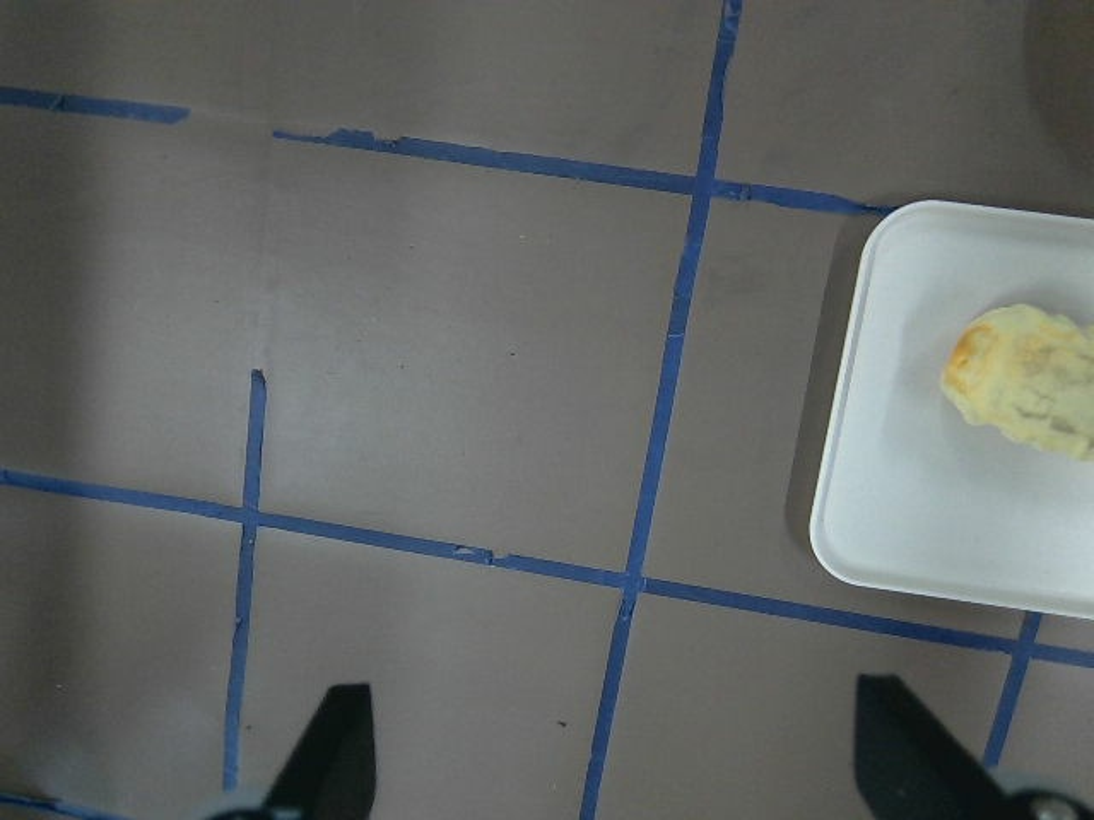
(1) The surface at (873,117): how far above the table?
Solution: Its height is 0.0 centimetres.
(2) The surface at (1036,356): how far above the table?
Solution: Its height is 4.2 centimetres.
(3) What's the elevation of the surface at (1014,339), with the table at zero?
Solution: It's 3.9 centimetres up.
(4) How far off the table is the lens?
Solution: It's 46.5 centimetres up.
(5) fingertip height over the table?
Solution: I'd estimate 31.9 centimetres.
